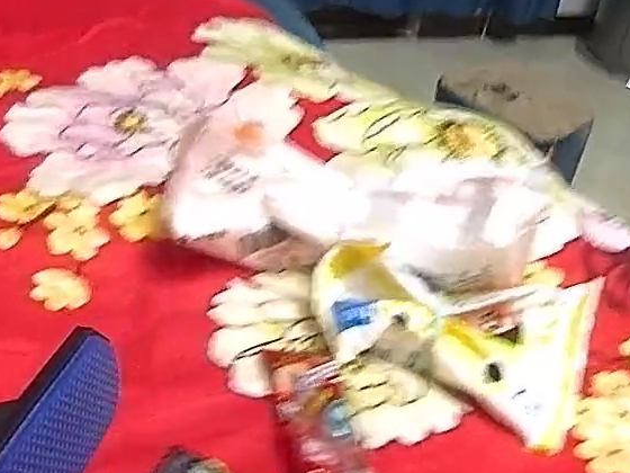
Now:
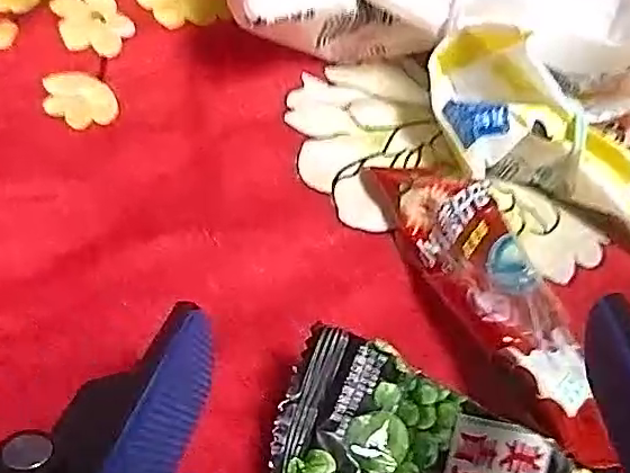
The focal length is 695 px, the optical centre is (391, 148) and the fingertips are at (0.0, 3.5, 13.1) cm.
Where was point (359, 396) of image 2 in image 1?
out of view
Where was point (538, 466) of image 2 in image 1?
out of view
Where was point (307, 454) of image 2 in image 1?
out of view
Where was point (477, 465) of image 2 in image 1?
out of view
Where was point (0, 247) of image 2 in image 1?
out of view
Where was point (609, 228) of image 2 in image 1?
[467, 400]
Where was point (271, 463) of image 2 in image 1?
out of view
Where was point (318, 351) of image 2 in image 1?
[170, 464]
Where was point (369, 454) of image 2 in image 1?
out of view
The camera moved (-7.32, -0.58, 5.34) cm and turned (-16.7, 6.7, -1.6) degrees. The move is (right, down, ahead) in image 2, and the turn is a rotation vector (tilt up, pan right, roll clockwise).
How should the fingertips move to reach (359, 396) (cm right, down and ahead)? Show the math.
In image 1: out of view, so can't triangulate
Estimated depth ≈ 13.3 cm
Right of the camera ≈ -0.6 cm
Down from the camera ≈ 5.0 cm
From the fingertips = (right, down, depth) - fingertips = (-0.6, 5.0, 13.3) - (0.0, 3.5, 13.1) = (-0.6, 1.5, 0.2) cm
If I closed now, would that point be between the fingertips? maybe
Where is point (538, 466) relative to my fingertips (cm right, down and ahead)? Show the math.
In image 1: out of view, so can't triangulate
Estimated depth ≈ 12.5 cm
Right of the camera ≈ 2.9 cm
Down from the camera ≈ 6.3 cm
From the fingertips = (right, down, depth) - fingertips = (2.9, 6.3, 12.5) - (0.0, 3.5, 13.1) = (2.9, 2.8, -0.6) cm
If I closed now, would that point be between the fingertips? no
